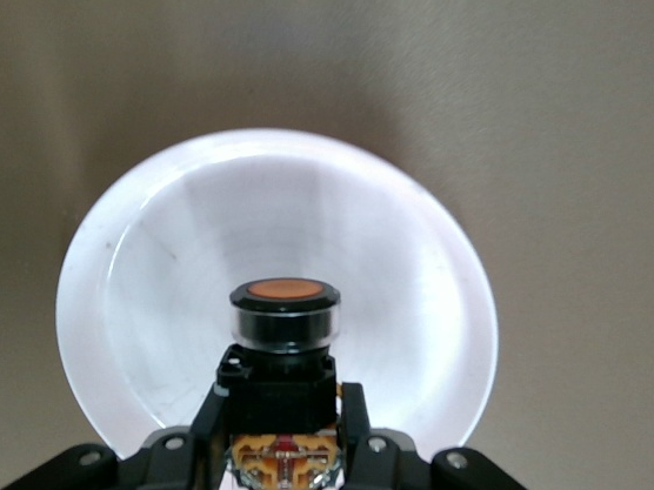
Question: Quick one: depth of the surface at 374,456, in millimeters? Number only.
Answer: 112

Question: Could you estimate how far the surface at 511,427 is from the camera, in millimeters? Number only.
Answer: 219

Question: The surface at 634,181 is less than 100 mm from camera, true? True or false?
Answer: false

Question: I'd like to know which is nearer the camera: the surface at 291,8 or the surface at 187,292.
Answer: surface at 291,8

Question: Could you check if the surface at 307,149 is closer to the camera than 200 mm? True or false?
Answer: true

